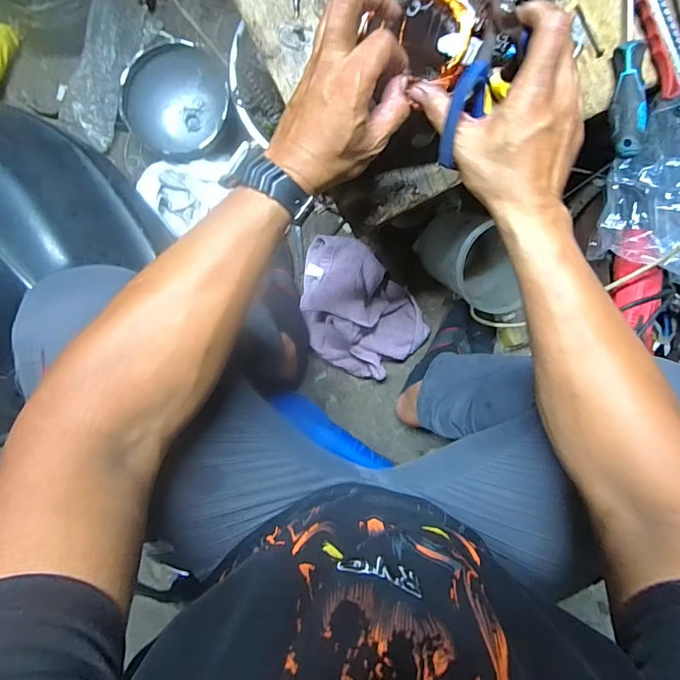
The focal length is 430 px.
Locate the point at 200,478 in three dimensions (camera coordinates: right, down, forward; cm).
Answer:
(-12.7, 12.5, 41.2)

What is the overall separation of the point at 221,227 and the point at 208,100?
22.27 inches

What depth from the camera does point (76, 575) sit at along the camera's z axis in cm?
22.4

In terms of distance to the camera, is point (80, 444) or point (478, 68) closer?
point (80, 444)

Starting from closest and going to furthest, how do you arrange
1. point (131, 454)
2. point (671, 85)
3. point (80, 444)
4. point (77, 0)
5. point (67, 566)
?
point (67, 566)
point (80, 444)
point (131, 454)
point (671, 85)
point (77, 0)

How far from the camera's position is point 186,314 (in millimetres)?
298

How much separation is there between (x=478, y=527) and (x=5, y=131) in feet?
2.29

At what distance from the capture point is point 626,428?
0.958 feet

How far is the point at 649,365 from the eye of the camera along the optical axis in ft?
0.98

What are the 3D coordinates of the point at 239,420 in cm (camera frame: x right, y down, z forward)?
(-10.2, 8.1, 45.6)

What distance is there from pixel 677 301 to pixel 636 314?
0.10 m

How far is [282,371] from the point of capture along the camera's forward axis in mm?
695

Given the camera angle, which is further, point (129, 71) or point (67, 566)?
point (129, 71)

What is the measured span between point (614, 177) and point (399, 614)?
1.851ft

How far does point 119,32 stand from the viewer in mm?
684

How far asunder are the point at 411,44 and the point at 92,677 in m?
0.54

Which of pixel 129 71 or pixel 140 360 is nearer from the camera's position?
pixel 140 360

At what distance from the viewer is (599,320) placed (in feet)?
0.99

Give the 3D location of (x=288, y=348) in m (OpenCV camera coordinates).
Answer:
(-0.080, 0.011, 0.698)

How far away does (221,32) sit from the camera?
719 millimetres

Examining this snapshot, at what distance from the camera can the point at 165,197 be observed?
696 millimetres

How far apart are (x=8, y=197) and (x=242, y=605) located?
1.656 feet

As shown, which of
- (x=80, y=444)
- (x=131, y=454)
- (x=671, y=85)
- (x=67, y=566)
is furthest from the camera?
(x=671, y=85)
